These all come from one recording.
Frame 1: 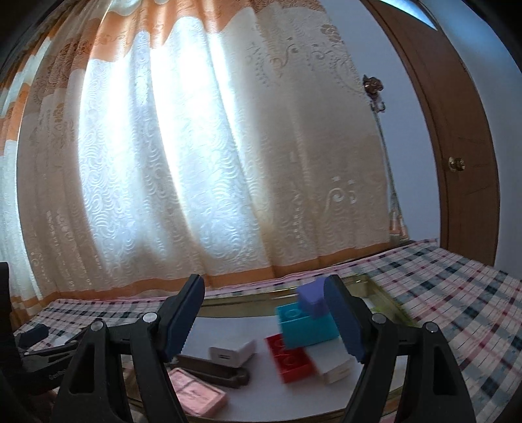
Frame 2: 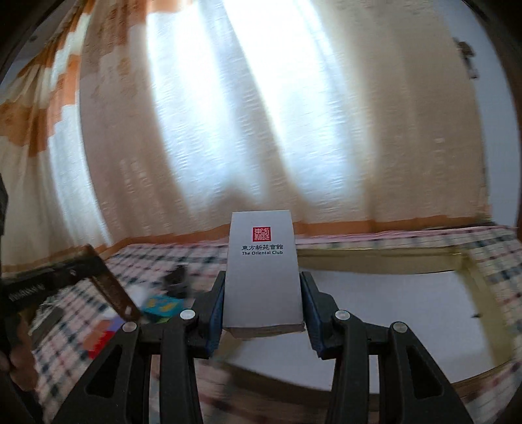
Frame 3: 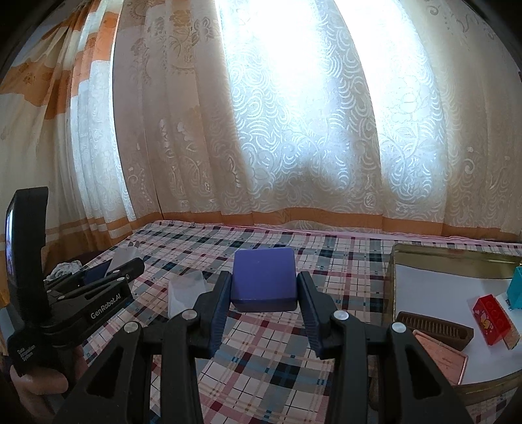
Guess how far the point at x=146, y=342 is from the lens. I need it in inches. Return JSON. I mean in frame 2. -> {"result_in": 2.3}
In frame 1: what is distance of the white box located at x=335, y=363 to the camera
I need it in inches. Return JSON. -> {"result_in": 5.6}
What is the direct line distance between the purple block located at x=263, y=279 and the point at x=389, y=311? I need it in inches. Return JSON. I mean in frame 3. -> {"result_in": 5.1}
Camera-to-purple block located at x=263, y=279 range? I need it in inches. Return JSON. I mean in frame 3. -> {"result_in": 4.4}
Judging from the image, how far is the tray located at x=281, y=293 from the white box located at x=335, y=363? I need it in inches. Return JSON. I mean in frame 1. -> {"result_in": 5.7}
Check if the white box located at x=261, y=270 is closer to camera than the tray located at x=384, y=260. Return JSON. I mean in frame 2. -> {"result": true}
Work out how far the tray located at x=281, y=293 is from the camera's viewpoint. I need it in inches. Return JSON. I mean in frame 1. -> {"result_in": 11.0}
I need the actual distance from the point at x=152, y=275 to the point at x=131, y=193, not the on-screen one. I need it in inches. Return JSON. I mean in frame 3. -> {"result_in": 14.4}
